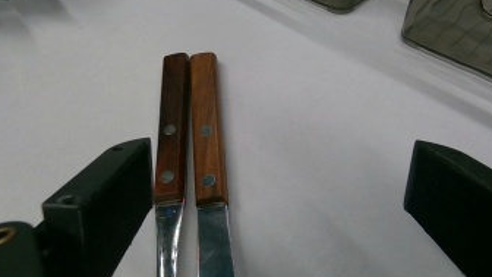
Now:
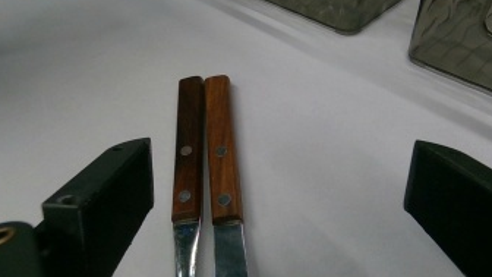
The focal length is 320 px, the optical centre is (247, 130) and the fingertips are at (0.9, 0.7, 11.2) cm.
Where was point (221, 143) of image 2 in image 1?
[206, 123]
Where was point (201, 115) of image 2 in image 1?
[186, 93]
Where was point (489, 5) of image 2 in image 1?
out of view
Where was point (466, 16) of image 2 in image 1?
out of view
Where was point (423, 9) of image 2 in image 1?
out of view
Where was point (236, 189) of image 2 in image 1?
[221, 170]
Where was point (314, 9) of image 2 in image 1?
out of view
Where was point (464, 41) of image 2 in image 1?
[459, 22]
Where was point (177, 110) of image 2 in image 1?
[161, 88]
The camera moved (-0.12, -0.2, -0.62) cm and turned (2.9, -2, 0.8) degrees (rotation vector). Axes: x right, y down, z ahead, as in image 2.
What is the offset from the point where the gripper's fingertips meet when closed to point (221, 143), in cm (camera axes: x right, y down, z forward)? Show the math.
Same point in image 1: (206, 123)
Lens distortion: small
Without the rotation = (206, 123) rotated by (-2.9, 2, -0.8) degrees = (217, 140)
Parallax in x = 217 - 221 = -4 px, too small to triangulate
Depth by eye ~ 16.2 cm
Right of the camera = (x - centre x) * depth / focal length = (221 - 247) * 16.2 / 320 = -1.3 cm
Down from the camera = (y - centre y) * depth / focal length = (143 - 130) * 16.2 / 320 = 0.7 cm
From the fingertips = (right, down, depth) - fingertips = (-1.3, 0.7, 16.2) - (0.9, 0.7, 11.2) = (-2.2, 0.0, 5.0) cm
Would the fingertips close on that exact spot? no
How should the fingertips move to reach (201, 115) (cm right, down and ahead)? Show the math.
Same point in image 1: (186, 93)
Lens distortion: small
Without the rotation = (186, 93) rotated by (-2.9, 2, -0.8) degrees = (197, 110)
Parallax in y = 110 - 115 = -5 px, too small to triangulate
Depth by eye ~ 18.0 cm
Right of the camera = (x - centre x) * depth / focal length = (201 - 247) * 18.0 / 320 = -2.6 cm
Down from the camera = (y - centre y) * depth / focal length = (115 - 130) * 18.0 / 320 = -0.8 cm
From the fingertips = (right, down, depth) - fingertips = (-2.6, -0.8, 18.0) - (0.9, 0.7, 11.2) = (-3.5, -1.5, 6.8) cm
Would the fingertips close on that exact spot? no
